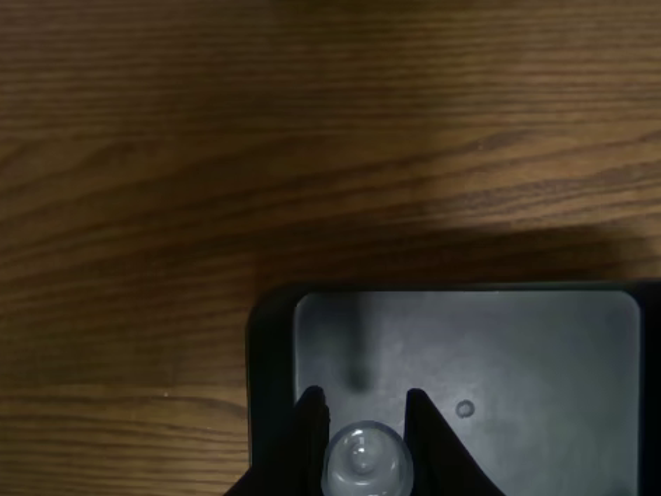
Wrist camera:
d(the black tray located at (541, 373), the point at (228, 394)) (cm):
15.2
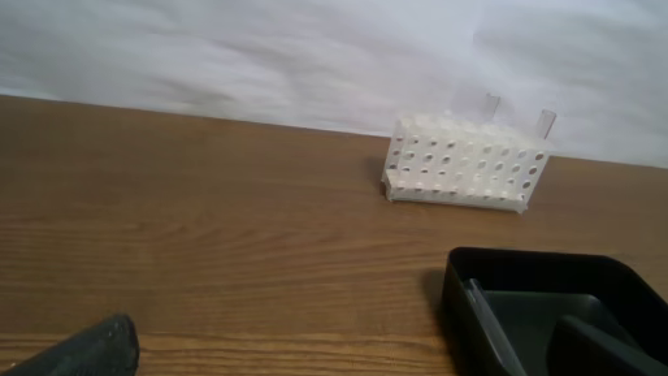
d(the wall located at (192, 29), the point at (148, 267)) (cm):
35.0
